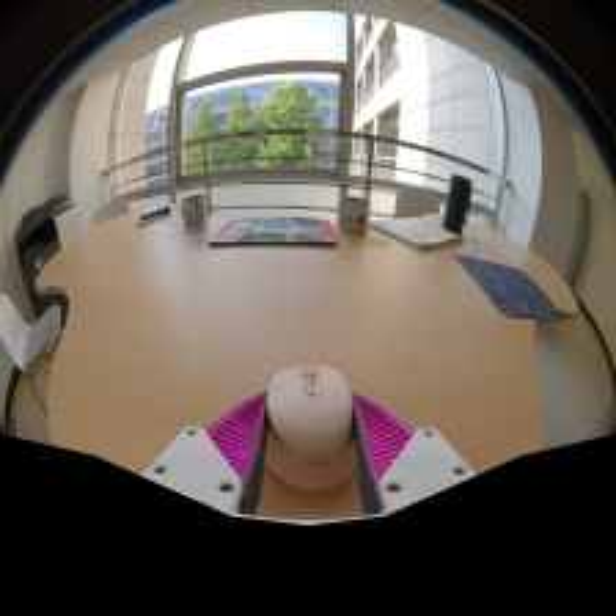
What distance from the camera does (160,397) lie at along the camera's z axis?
0.624ft

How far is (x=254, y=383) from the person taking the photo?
217mm

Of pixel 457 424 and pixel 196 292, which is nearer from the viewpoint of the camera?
pixel 457 424

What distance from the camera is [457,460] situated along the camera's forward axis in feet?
0.217

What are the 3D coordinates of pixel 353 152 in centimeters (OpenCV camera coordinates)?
(34.3, -117.9, 153.8)

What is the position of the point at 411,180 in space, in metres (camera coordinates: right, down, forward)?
(0.847, -1.048, 1.652)

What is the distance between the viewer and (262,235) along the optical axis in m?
0.518

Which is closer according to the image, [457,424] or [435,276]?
[457,424]

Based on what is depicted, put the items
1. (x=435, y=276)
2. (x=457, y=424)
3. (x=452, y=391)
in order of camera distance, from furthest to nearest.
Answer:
(x=435, y=276) → (x=452, y=391) → (x=457, y=424)

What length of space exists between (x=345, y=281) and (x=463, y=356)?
0.211 meters

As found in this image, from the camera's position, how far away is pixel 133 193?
71.99 inches

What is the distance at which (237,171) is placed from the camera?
67.17 inches

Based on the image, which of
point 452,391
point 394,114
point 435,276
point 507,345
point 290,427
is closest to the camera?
point 290,427

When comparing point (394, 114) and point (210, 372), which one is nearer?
point (210, 372)

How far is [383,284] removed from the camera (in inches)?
14.74

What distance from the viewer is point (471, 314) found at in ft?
1.047

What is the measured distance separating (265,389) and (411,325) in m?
0.199

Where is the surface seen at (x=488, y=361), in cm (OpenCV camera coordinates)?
(23.1, 7.0, 23.8)

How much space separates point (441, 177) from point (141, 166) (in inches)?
112.23

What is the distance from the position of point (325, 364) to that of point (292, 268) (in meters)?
0.212

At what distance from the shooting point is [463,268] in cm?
46.2

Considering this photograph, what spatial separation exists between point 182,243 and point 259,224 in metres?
0.202

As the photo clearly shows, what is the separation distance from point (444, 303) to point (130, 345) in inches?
17.86
